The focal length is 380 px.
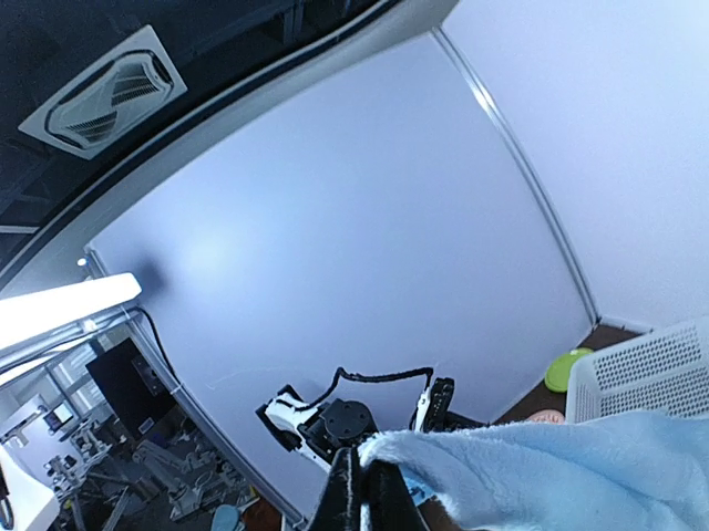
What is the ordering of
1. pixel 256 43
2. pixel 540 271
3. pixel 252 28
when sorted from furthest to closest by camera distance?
1. pixel 256 43
2. pixel 252 28
3. pixel 540 271

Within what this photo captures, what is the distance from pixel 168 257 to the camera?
0.74 meters

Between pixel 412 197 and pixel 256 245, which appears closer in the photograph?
pixel 256 245

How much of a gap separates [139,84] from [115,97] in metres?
0.11

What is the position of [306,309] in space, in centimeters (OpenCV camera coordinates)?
(-11.7, 10.0, 81.3)

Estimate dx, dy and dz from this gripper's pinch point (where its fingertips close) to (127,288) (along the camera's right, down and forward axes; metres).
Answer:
(-0.420, -0.010, 0.497)

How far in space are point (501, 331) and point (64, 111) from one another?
162.3 centimetres

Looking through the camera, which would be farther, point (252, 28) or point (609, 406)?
point (252, 28)

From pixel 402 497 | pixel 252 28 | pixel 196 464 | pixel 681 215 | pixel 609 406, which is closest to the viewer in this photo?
pixel 402 497

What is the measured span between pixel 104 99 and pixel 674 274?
188.2 centimetres

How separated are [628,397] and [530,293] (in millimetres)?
387

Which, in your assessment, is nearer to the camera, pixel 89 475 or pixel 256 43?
pixel 256 43

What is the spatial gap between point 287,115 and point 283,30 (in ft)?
4.14

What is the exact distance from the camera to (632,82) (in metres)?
0.49

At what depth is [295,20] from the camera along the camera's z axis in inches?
64.04

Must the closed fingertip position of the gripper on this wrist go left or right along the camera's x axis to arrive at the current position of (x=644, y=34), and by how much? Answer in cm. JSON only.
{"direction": "right", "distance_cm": 46.2}

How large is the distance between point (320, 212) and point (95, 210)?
6.130 feet

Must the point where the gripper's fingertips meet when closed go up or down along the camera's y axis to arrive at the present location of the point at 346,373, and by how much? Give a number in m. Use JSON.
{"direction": "down", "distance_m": 0.195}

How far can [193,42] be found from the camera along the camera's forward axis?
1262 mm

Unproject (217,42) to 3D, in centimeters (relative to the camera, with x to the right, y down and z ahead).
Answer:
(-64.2, -99.6, 141.1)

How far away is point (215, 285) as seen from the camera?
769mm

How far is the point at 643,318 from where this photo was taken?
30.72 inches

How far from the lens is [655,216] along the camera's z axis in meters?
0.61

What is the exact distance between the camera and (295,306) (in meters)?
0.81

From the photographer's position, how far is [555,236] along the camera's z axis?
0.94m

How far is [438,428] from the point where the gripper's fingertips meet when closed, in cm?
39.7

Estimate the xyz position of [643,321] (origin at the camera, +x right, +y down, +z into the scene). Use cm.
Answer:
(74.3, 15.3, 78.5)
